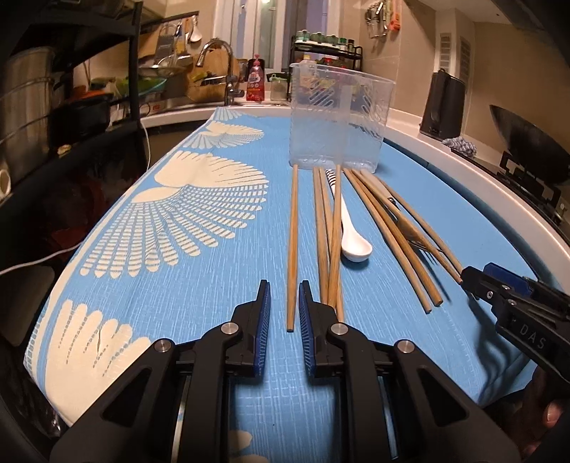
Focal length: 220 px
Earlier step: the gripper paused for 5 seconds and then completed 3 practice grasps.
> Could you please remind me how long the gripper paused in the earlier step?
5 seconds
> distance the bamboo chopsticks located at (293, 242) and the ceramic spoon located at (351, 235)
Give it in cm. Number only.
4.7
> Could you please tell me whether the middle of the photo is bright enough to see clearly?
Yes, the middle of the photo is well lit and easy to see.
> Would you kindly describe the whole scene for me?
A blue surface with a cream fan-like pattern holds several wooden sticks, a white spoon and a clear plastic container. Black gripper fingers reach in from the bottom, and another black gripper is at the right. Behind them is a kitchen with a curved tap, bottles and a dark wok.
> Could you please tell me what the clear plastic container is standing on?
The blue patterned surface
